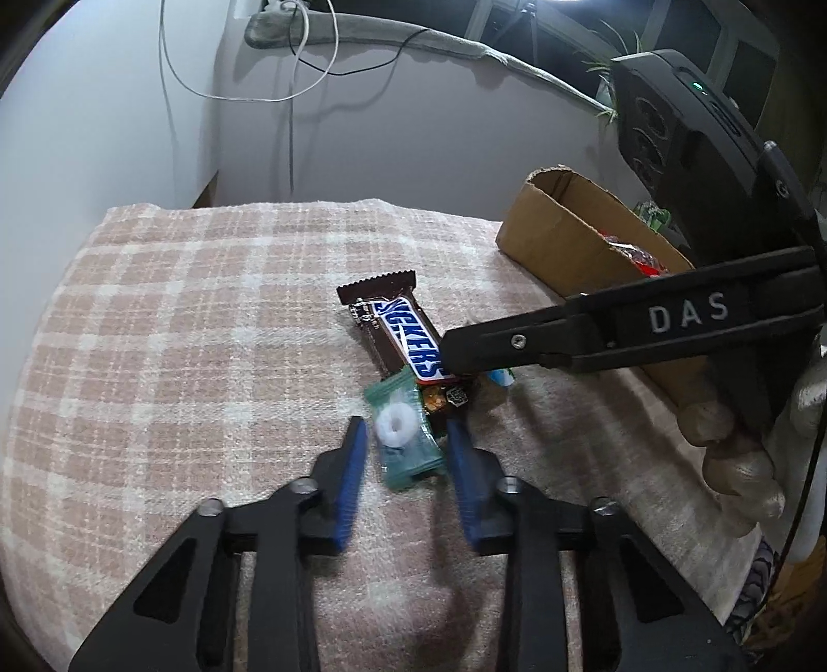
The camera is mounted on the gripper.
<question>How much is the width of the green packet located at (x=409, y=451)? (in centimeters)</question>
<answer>2.1</answer>
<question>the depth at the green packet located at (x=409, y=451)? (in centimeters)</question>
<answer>11.4</answer>
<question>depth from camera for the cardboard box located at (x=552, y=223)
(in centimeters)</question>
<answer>18.8</answer>
